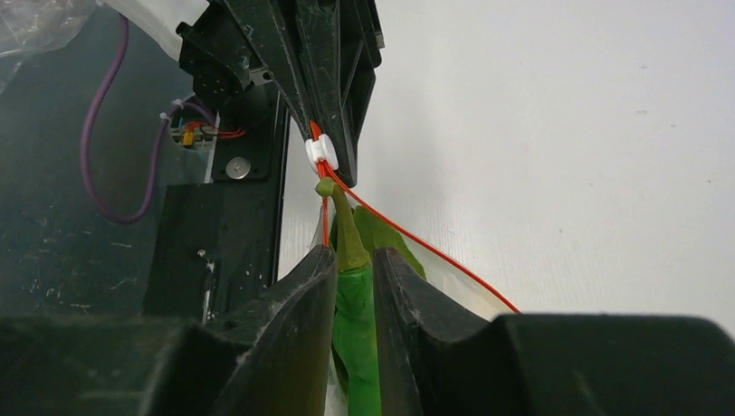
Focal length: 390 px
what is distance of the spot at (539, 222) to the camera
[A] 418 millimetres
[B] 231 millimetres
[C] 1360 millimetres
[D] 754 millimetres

A

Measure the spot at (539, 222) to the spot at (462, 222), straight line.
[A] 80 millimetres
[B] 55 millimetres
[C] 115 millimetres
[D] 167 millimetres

A

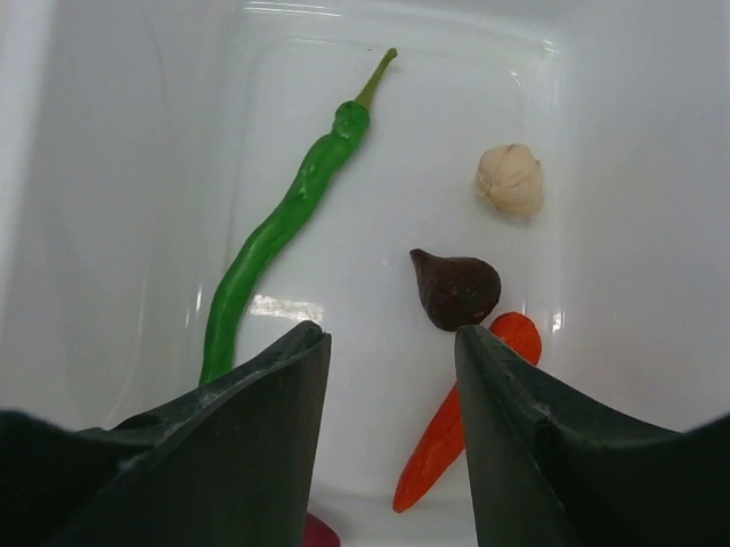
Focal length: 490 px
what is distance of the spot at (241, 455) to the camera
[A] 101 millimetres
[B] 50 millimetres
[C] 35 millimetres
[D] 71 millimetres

D

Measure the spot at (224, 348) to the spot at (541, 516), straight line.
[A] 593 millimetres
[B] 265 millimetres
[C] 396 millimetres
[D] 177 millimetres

B

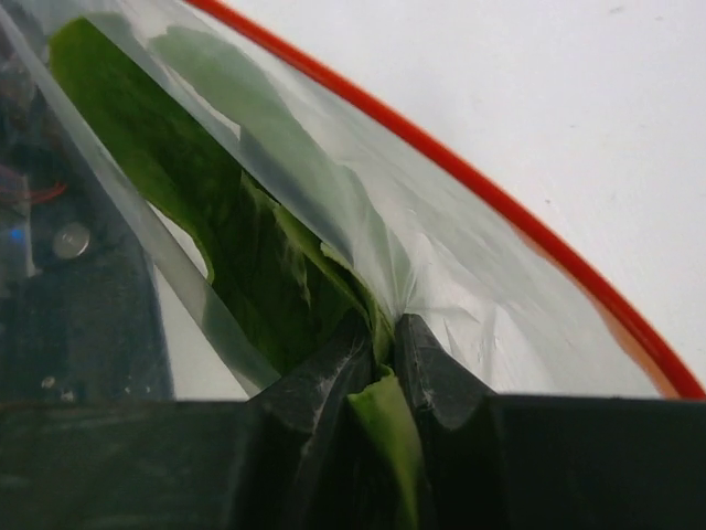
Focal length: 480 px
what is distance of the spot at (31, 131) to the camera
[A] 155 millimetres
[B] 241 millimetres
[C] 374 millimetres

C

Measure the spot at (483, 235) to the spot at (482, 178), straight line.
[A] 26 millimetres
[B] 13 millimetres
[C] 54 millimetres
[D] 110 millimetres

C

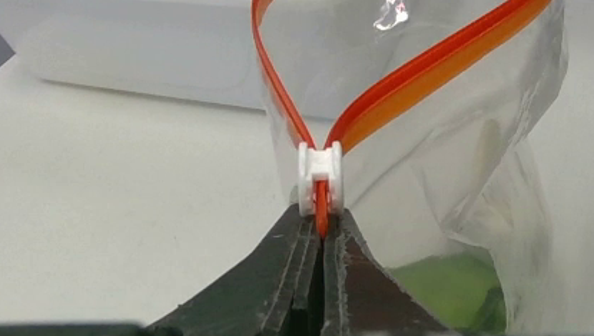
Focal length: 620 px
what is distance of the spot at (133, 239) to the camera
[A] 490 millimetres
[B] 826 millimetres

A

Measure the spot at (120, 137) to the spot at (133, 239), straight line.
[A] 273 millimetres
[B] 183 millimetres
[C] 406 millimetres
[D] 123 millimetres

D

